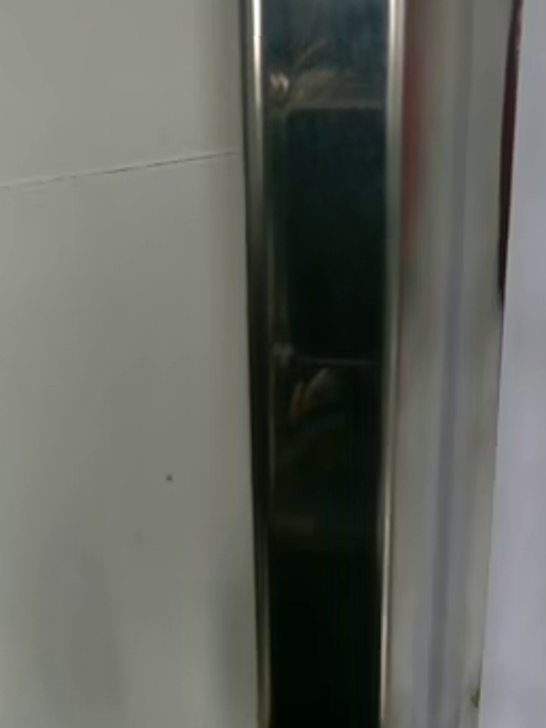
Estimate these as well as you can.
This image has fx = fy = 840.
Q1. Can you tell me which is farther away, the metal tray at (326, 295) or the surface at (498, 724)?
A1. The surface at (498, 724).

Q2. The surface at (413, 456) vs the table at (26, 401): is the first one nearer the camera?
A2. Yes.

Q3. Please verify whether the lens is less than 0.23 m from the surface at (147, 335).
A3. Yes.

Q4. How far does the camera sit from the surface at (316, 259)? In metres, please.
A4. Approximately 0.065 m.

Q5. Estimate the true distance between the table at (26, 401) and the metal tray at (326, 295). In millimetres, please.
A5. Approximately 56 mm.

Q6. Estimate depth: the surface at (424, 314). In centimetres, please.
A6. Approximately 6.8 cm.

